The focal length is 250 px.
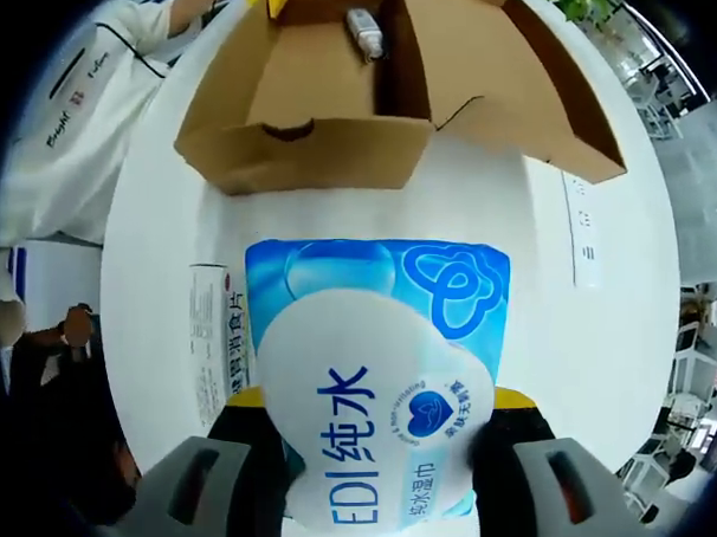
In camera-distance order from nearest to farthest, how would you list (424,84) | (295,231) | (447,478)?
(447,478)
(424,84)
(295,231)

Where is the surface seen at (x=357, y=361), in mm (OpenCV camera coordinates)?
(0, 25, 63)

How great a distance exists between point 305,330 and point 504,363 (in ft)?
0.678

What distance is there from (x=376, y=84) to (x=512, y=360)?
30.6 cm

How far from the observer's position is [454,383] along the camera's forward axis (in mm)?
62

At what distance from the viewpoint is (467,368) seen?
2.50 inches

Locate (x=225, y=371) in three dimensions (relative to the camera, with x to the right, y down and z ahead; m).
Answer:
(-0.084, 0.063, 0.130)

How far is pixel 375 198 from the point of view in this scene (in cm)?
20.0

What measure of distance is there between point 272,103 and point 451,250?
239 mm

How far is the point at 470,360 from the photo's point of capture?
0.064 m

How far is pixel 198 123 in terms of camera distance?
0.412ft

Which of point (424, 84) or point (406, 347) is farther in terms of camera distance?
point (424, 84)

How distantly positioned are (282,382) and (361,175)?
15.3 cm

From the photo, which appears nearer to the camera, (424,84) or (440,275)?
(440,275)

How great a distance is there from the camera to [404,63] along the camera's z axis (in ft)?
0.520

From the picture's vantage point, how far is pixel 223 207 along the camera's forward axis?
0.646 feet

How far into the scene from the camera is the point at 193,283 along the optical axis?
128mm

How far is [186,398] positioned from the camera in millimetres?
179

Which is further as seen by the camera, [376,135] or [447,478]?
[376,135]

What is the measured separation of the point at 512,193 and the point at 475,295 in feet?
0.640

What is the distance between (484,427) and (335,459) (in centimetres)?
4.9

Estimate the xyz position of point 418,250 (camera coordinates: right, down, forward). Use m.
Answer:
(0.018, -0.006, 0.075)

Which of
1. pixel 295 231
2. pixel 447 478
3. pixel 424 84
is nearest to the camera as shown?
pixel 447 478
